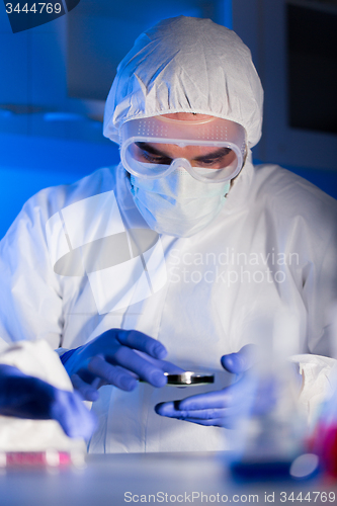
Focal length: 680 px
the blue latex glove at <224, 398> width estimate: 3.3 in.
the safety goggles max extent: 6.8 in.
